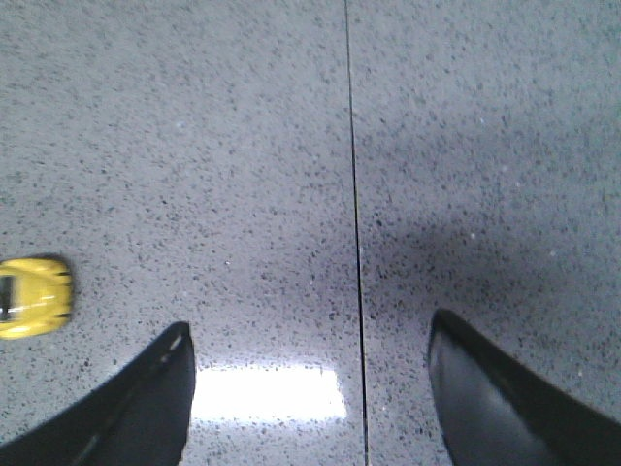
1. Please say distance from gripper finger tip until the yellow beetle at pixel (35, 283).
9.1 inches
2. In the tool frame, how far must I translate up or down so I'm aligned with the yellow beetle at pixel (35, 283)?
2.4 inches down
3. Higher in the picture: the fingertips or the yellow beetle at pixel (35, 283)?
the yellow beetle at pixel (35, 283)
